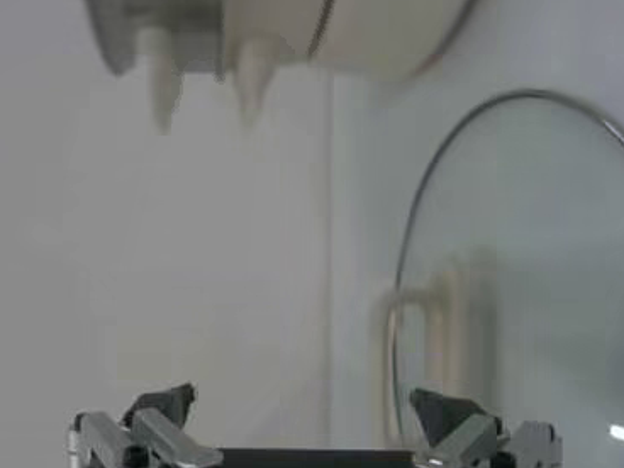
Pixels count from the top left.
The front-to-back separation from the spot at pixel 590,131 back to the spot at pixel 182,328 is 401 mm.
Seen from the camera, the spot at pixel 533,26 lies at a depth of 287 mm.
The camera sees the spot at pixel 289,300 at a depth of 670 mm.
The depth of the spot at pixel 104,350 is 633 mm.
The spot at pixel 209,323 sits 654 mm from the camera.
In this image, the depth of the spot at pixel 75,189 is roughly 643 mm.
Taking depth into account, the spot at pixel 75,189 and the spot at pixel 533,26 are 528 mm apart.
